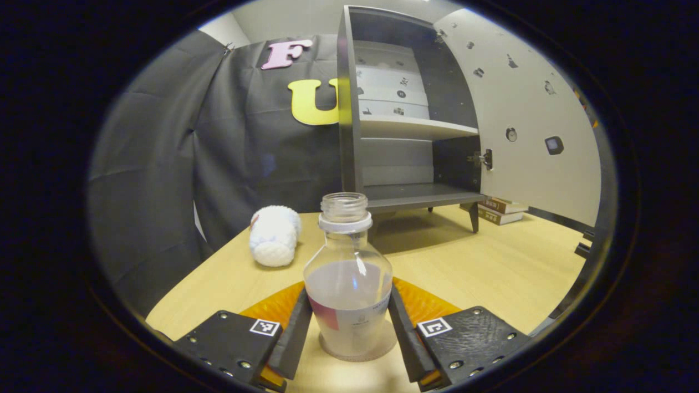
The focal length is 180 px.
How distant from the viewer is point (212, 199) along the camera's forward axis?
0.240 meters

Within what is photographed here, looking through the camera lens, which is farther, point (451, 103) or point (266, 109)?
point (266, 109)

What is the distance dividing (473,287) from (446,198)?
0.080 metres

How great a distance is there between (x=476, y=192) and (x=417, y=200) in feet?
0.224

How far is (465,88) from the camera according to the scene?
11.6cm

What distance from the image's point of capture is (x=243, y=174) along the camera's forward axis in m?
0.242

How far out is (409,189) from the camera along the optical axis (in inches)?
6.69

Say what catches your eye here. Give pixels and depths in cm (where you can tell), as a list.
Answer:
- white fluffy roll [273,240]: 11.5 cm
- clear bottle [348,284]
- dark cabinet [351,107]
- round brown coaster [388,346]
- wooden table [495,273]

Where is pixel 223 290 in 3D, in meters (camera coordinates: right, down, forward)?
(-0.089, 0.075, 0.084)

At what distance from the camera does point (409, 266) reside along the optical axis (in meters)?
0.116

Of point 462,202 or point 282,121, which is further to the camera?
point 282,121

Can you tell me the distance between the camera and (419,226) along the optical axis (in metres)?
0.181

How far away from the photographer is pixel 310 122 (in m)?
0.241

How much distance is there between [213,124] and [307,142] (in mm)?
181

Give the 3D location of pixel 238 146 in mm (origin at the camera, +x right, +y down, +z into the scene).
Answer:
(-176, -90, 230)

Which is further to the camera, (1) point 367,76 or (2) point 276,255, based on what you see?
(1) point 367,76

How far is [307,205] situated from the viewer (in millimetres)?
272

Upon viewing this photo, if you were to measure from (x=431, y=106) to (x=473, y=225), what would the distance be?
0.560ft
